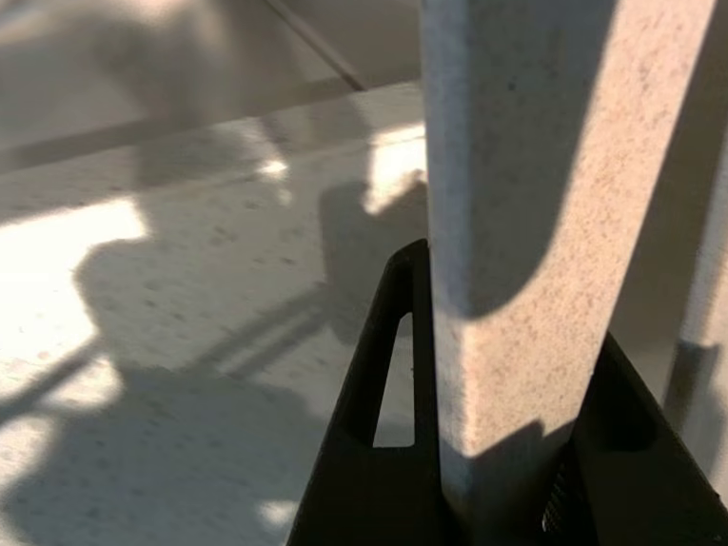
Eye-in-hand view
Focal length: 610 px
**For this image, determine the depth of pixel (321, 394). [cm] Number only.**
21.5

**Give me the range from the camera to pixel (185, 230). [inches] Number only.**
6.8

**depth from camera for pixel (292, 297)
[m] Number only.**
0.192

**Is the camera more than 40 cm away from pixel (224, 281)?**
No.

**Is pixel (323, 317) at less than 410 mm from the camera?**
Yes.

